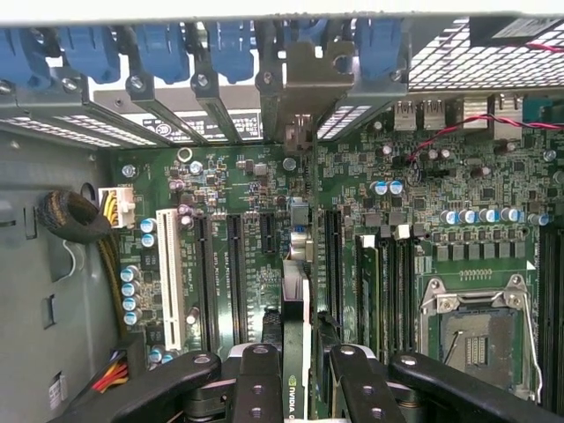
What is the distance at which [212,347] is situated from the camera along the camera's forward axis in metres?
0.22

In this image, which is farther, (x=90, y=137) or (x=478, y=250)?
(x=478, y=250)

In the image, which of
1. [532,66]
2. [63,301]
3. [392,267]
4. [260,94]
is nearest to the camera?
[260,94]

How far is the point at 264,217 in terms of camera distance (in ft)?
0.72

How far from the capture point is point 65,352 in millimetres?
172

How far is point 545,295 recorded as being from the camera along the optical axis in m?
0.23

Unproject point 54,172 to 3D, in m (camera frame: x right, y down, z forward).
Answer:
(-0.111, -0.021, 0.168)

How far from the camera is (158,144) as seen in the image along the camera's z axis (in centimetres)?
20.5

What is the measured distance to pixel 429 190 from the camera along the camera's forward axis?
223 millimetres

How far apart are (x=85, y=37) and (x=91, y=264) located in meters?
0.15

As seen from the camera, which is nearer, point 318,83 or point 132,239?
point 318,83

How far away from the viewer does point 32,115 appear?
0.12 m

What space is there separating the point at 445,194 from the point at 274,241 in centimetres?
11.5

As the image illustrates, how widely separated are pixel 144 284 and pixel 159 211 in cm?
4.9

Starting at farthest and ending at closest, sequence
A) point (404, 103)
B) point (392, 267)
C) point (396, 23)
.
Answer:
point (392, 267)
point (404, 103)
point (396, 23)

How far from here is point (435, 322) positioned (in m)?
0.23

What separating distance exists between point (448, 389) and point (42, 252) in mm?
170

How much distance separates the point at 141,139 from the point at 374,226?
14.7 centimetres

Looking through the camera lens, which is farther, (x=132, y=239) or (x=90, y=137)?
(x=132, y=239)

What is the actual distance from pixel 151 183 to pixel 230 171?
5.0 centimetres

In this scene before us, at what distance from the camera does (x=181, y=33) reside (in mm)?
94

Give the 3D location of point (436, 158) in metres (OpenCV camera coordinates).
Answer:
(0.097, -0.036, 0.216)

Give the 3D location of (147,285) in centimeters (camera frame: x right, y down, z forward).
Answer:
(-8.5, 4.4, 21.9)
